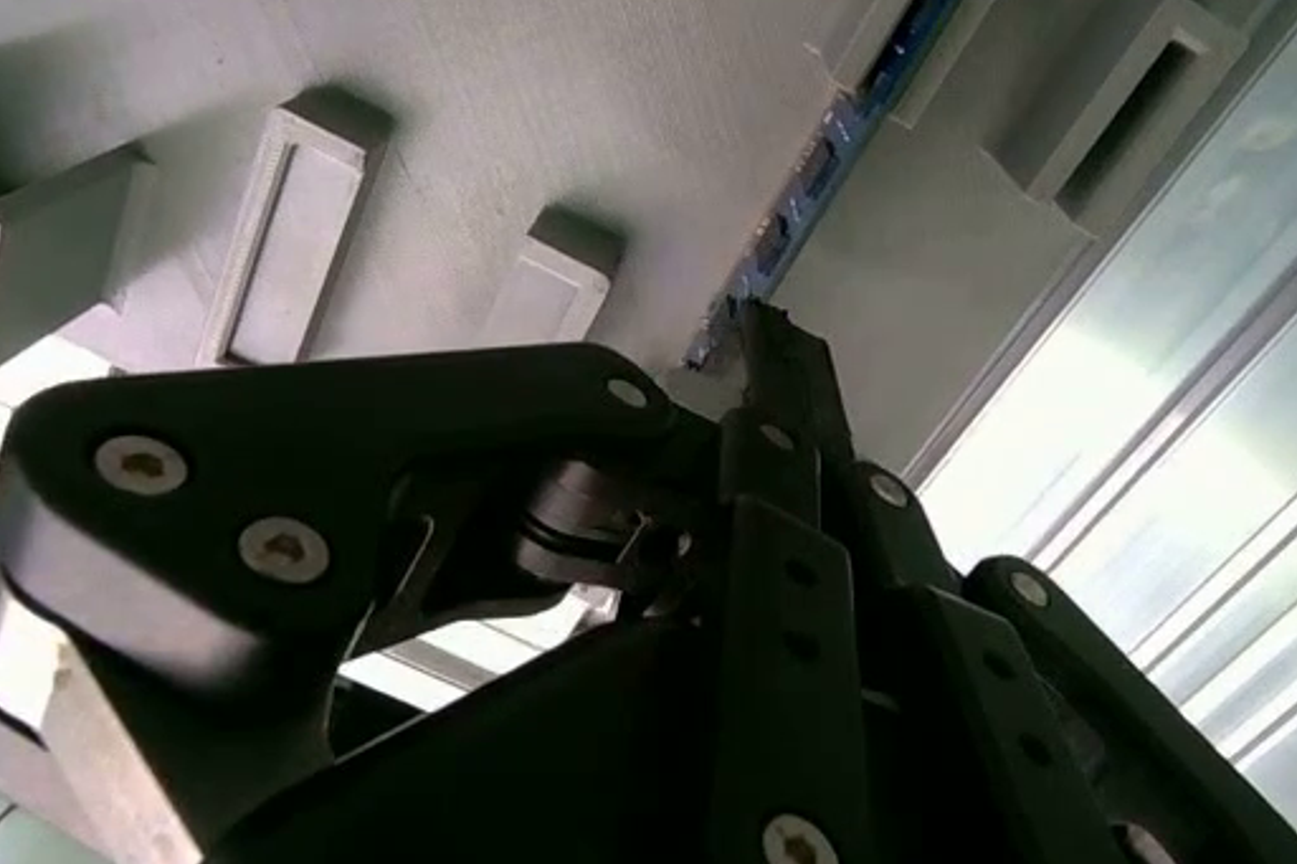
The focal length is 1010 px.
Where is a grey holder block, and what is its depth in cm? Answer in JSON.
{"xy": [1146, 62], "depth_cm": 14.6}
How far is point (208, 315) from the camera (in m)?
0.189
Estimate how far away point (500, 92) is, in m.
0.176
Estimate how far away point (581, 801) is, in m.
0.071
